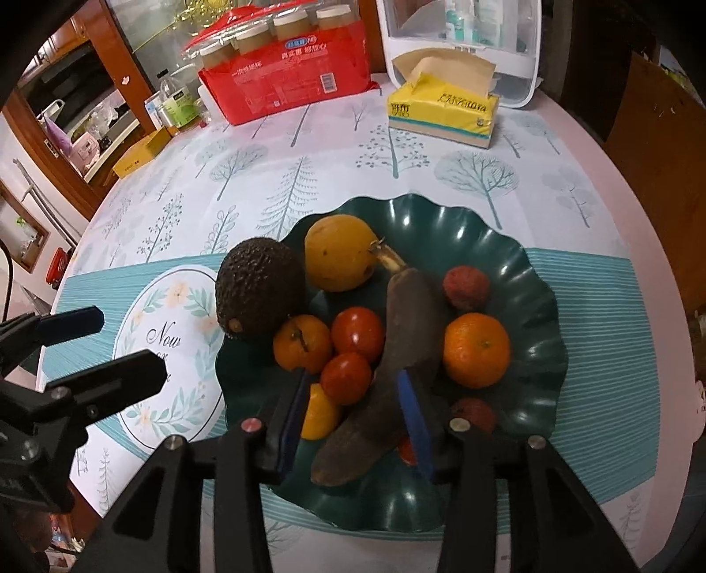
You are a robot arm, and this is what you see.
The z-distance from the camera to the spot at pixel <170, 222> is 30 centimeters.
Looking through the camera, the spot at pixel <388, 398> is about 13 centimeters away.
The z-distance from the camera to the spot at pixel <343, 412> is 15 centimeters.
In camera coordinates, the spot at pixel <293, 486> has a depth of 13 centimeters.
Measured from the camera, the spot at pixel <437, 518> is 11 centimeters away.
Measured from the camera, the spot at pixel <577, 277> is 18 centimeters away.
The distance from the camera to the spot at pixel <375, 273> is 20 centimeters.
